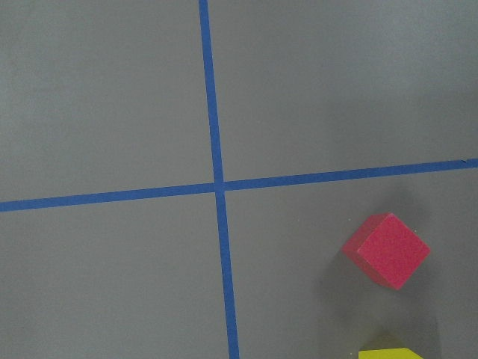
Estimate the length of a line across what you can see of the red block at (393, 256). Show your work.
True span ≈ 6.2 cm
Edge pixels: (361, 226), (411, 273)
Span in pixels = √((411 − 361)² + (273 − 226)²) = 69 px
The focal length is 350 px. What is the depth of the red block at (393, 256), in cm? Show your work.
Depth = focal length × true span ÷ span in pixels = 350 × 6.2 ÷ 69 = 31.4 cm
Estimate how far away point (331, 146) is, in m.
0.376
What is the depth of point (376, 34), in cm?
39.3
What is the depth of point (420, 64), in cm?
38.9
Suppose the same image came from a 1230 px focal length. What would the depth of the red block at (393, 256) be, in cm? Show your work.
Depth = focal length × true span ÷ span in pixels = 1230 × 6.2 ÷ 69 = 110.5 cm
